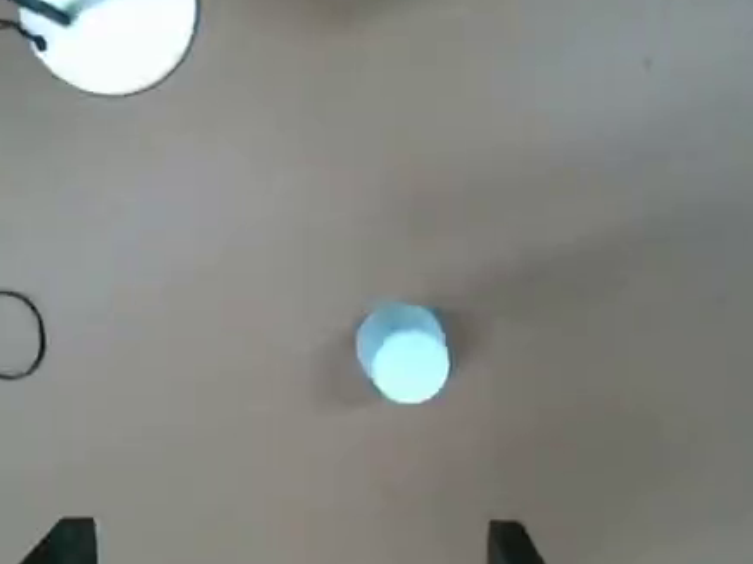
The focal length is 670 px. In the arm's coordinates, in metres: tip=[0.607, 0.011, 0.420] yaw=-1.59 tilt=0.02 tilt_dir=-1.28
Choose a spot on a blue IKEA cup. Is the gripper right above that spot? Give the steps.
Blue IKEA cup: at (404, 354)
Going straight down, the gripper lands at: (321, 314)
Offset right in the picture ≈ 0.062 m
Offset up in the picture ≈ -0.020 m
Picture right, in the arm's axes = (cos(yaw), sin(yaw)) = (cos(-1.59), sin(-1.59)) = (-0.019, -1.000)
Picture up, in the arm's axes = (-sin(yaw), cos(yaw)) = (1.000, -0.019)
Move = offset right * picture right + offset up * picture up = 0.062 * (-0.019, -1.000) + (-0.020) * (1.000, -0.019) = (-0.021, -0.062) m
Goal = tip + move = (0.607, 0.011) + (-0.021, -0.062) = (0.586, -0.051) m
Length of the move = sqrt((-0.021)^2 + (-0.062)^2) = 0.065 m
Lined up (within 0.02 m)? 0.065 >= 0.02, so no
